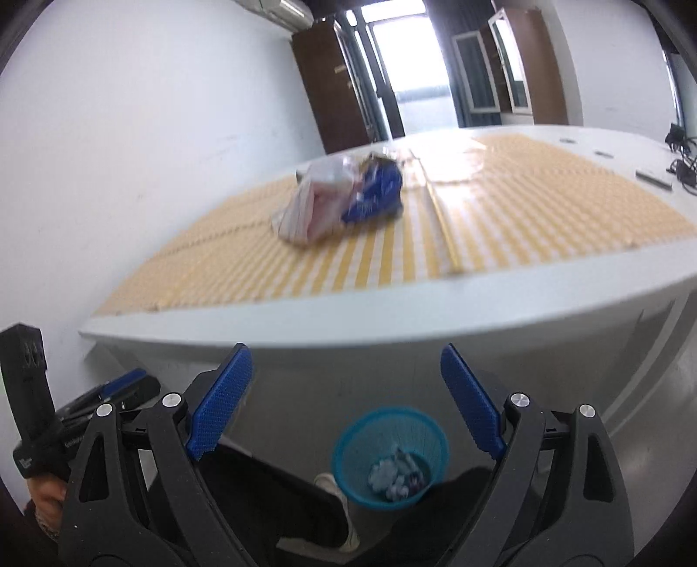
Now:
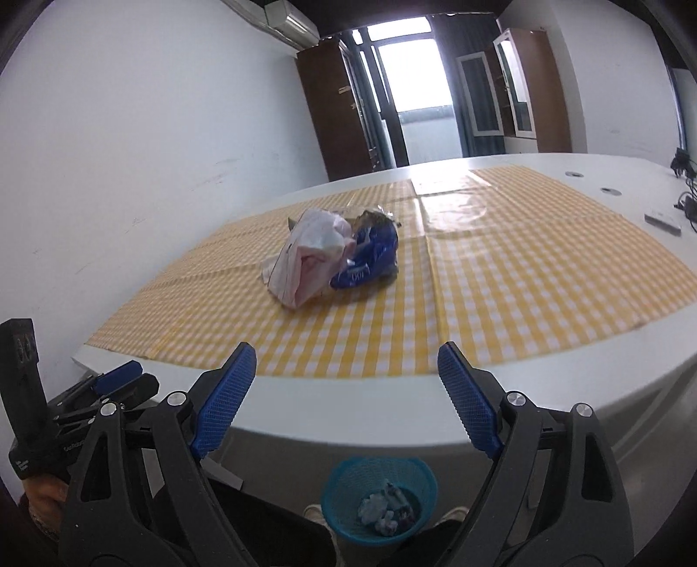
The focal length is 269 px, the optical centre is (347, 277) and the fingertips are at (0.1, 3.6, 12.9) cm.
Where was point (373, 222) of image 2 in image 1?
[379, 163]
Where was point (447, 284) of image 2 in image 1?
[451, 216]
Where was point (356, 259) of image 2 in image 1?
[365, 193]
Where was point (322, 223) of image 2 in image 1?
[332, 163]
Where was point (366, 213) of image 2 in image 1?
[371, 157]
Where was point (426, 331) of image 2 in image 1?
[435, 248]
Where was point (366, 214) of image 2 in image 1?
[371, 158]
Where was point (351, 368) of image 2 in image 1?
[367, 281]
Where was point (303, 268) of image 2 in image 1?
[315, 205]
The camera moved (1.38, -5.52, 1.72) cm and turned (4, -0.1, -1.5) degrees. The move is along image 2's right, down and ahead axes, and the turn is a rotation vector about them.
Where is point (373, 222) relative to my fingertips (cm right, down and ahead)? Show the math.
Match in image 1: (379, 163)
Lens distortion: too large to triangulate
Depth ≈ 29.7 cm
Right of the camera ≈ 3.0 cm
Down from the camera ≈ -6.2 cm
From the fingertips = (right, down, depth) − fingertips = (3.0, -6.2, 29.7) − (0.1, 3.6, 12.9) = (2.9, -9.8, 16.8) cm
Would the fingertips close on that exact spot? no
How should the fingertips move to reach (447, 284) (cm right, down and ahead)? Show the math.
Match in image 1: (451, 216)
Lens distortion: too large to triangulate
Depth ≈ 27.6 cm
Right of the camera ≈ 10.8 cm
Down from the camera ≈ 0.7 cm
From the fingertips = (right, down, depth) − fingertips = (10.8, 0.7, 27.6) − (0.1, 3.6, 12.9) = (10.7, -2.9, 14.7) cm
Would the fingertips close on that exact spot? no
